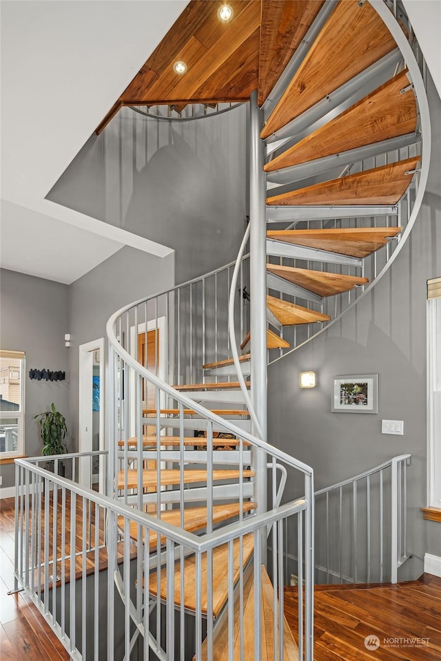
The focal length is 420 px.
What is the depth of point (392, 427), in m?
3.412
